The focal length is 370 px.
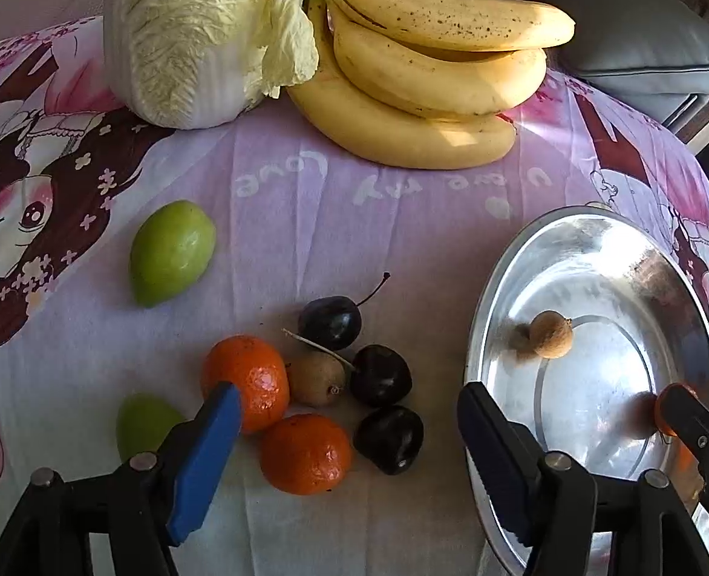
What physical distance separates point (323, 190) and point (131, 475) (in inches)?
6.83

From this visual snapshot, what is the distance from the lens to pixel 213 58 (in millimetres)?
144

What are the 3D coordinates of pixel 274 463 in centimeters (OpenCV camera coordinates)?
(-3.1, 6.8, 13.0)

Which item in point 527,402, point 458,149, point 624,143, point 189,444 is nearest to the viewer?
point 189,444

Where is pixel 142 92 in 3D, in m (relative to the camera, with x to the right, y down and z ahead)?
(-0.117, -0.109, 0.160)

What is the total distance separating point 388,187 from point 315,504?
6.91 inches

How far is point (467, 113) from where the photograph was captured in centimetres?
19.4

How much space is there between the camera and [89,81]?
0.715ft

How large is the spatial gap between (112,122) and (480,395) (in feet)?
0.91

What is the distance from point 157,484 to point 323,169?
7.29 inches

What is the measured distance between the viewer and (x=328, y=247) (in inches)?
7.54

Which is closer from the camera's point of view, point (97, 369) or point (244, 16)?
point (244, 16)

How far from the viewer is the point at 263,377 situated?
0.446ft

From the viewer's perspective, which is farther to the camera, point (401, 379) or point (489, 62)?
point (489, 62)

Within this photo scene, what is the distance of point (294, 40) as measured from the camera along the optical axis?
13.1cm

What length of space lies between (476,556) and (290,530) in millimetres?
92

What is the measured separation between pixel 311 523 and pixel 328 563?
2.2 cm

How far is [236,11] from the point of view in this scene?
123mm

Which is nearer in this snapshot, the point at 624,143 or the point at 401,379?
the point at 401,379

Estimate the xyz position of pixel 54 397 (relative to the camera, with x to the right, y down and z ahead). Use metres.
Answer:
(-0.152, 0.056, 0.137)

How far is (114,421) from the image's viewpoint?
0.462 feet

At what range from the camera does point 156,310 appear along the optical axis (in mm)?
165

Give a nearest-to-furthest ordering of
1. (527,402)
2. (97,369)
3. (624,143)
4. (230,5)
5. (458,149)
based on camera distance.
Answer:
(230,5) < (97,369) < (527,402) < (458,149) < (624,143)
